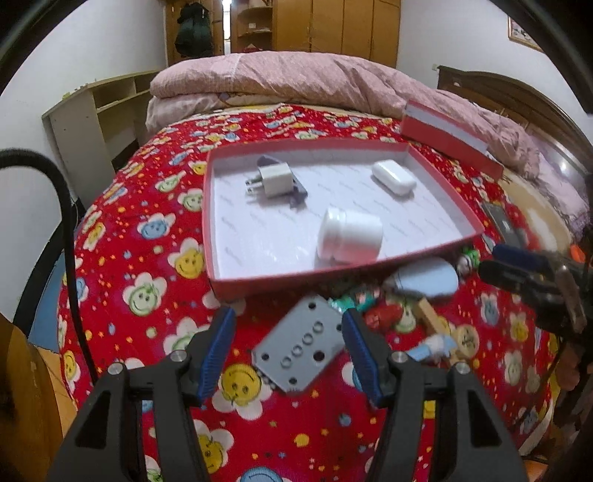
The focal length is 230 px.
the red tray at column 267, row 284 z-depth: 14.3 cm.
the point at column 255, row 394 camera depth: 12.4 cm.
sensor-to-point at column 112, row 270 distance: 16.2 cm.
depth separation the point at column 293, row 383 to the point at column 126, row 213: 8.0 cm.
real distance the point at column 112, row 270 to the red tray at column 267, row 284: 14.8 cm.
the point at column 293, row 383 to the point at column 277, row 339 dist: 3.1 cm.
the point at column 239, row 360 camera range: 13.7 cm.
